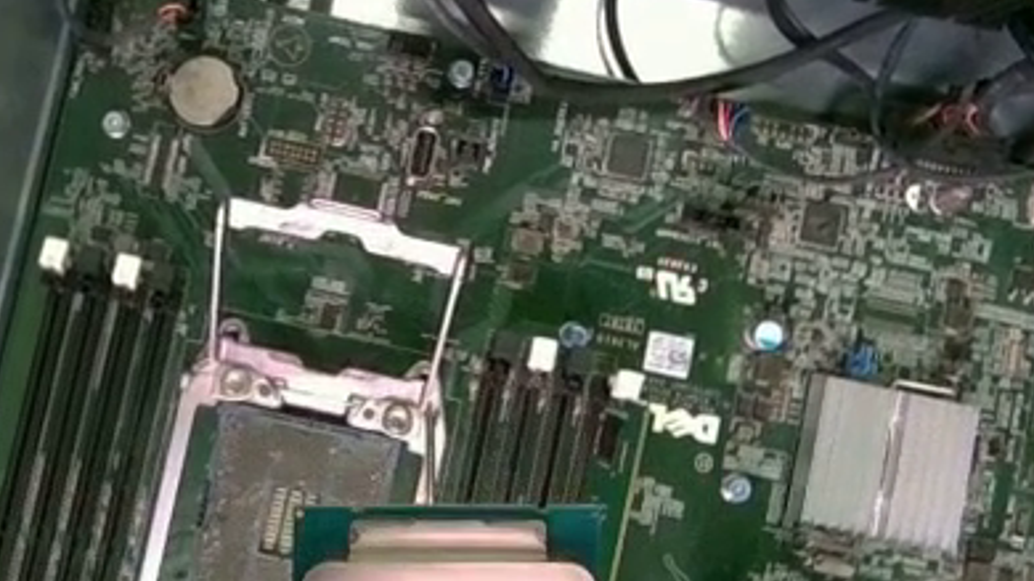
would the silver heatsink at <886, 454> be more than 100 millimetres across
Nope.
